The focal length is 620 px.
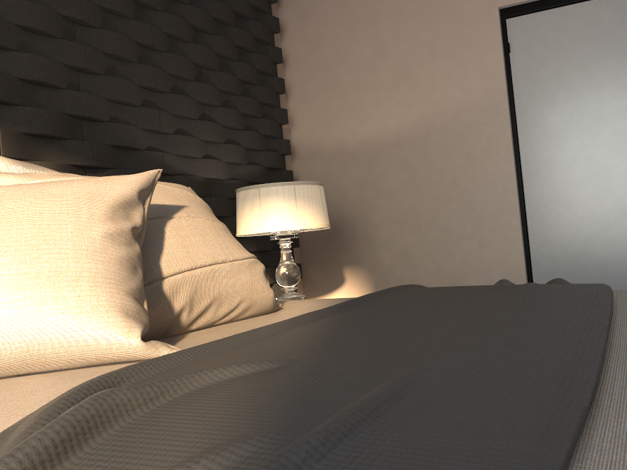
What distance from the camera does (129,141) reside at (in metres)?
2.78

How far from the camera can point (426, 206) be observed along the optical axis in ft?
12.3

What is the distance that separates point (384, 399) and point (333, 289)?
345 cm

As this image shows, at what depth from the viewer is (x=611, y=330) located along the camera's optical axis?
104cm

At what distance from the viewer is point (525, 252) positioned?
351 cm

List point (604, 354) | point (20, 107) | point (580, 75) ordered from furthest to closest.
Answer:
point (580, 75) > point (20, 107) > point (604, 354)

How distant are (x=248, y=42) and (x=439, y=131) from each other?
4.10ft

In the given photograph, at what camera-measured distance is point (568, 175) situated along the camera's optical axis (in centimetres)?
339

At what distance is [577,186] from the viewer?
3.37 meters

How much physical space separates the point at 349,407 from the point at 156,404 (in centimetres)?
24

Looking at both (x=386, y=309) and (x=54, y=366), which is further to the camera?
(x=386, y=309)

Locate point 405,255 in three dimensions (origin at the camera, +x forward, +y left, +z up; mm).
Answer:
(3832, -575, -128)

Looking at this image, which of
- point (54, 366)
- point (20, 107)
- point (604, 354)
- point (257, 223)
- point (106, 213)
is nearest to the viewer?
point (604, 354)

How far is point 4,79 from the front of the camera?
2299 millimetres

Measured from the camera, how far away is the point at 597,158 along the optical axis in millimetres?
3314

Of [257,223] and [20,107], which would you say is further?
[257,223]

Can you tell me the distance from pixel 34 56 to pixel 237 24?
1516 mm

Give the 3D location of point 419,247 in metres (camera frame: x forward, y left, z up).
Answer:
(3.78, -0.66, -0.08)

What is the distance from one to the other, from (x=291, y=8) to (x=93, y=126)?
6.57 ft

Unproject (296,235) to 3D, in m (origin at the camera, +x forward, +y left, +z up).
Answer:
(3.09, 0.08, 0.00)

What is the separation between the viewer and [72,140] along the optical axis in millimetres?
2545

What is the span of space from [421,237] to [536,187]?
754 mm

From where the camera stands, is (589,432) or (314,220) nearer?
(589,432)
